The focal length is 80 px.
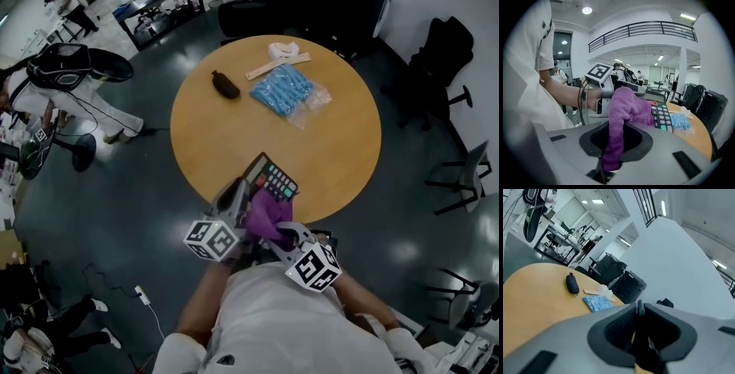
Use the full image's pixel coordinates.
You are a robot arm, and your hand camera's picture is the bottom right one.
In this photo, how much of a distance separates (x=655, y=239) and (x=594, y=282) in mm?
2549

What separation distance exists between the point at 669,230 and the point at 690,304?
2.483 meters

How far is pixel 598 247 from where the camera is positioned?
236.5cm

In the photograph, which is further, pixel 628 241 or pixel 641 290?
pixel 628 241

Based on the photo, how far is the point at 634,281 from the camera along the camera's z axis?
1.759 metres

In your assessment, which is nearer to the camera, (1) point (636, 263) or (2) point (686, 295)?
(2) point (686, 295)

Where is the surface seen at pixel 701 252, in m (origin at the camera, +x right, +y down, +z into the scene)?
(2.340, -0.720, 1.610)

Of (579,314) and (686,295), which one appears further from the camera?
(686,295)

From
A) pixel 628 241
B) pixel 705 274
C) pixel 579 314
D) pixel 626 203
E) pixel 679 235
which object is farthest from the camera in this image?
pixel 628 241

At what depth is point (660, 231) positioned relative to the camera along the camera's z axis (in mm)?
2385

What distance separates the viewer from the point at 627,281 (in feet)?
6.015

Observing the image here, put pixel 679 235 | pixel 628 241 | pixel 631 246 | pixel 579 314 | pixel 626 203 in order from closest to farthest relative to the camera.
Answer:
1. pixel 579 314
2. pixel 626 203
3. pixel 679 235
4. pixel 631 246
5. pixel 628 241

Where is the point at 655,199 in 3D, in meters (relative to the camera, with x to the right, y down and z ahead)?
(1.987, -4.989, 3.310)

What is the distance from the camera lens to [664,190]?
2.257 m

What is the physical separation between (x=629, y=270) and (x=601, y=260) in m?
0.912

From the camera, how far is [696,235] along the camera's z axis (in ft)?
12.303

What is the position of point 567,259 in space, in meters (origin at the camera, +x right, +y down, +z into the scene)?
(-1.555, -0.595, 2.394)

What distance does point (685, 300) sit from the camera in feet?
5.695

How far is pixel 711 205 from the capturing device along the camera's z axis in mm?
1428

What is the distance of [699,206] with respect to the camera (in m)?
2.073

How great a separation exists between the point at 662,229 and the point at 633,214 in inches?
47.20

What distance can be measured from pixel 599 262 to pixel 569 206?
5.333 m

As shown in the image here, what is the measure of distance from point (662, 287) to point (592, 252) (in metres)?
2.198
